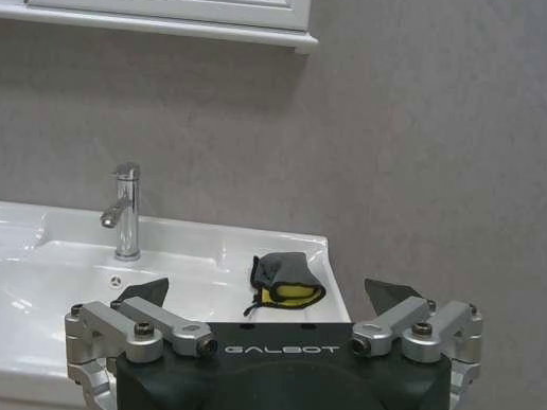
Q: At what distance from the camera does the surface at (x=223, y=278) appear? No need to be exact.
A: 797 mm or so.
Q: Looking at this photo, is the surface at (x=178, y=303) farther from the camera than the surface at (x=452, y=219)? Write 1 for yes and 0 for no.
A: 0
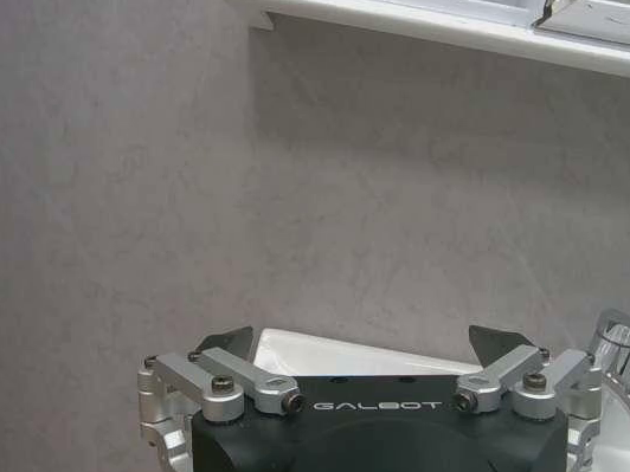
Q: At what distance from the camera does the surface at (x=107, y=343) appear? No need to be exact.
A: 649 mm or so.
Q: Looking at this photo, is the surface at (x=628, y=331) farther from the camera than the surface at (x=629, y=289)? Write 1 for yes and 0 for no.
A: 0
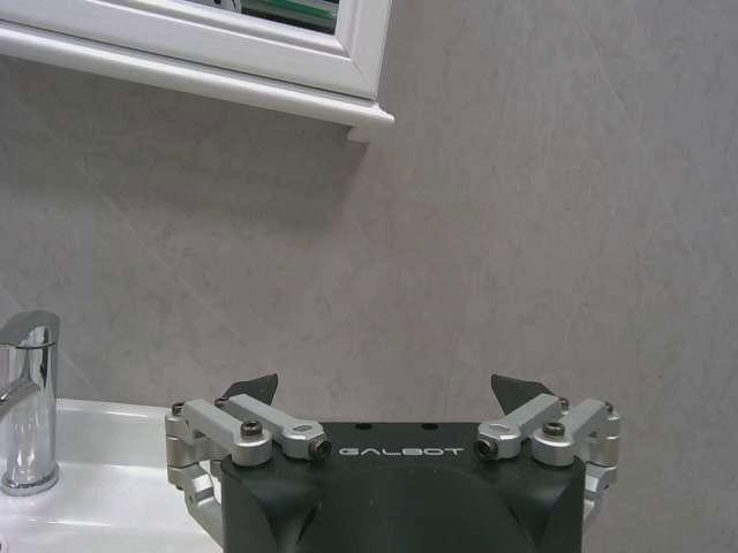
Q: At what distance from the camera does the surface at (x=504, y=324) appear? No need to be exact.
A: 621 mm or so.
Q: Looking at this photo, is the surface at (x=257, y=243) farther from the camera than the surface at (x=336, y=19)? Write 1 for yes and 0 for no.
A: 1
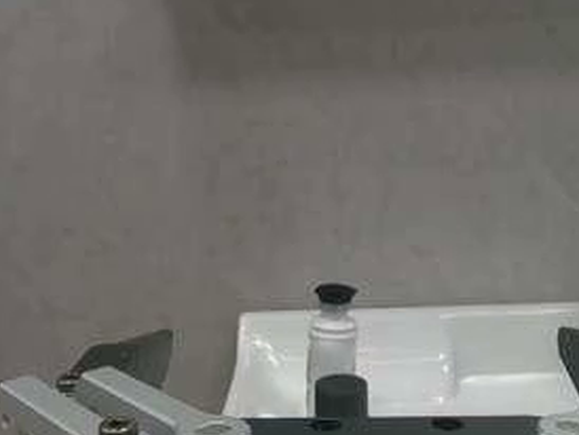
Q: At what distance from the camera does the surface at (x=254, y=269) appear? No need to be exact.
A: 865 mm or so.
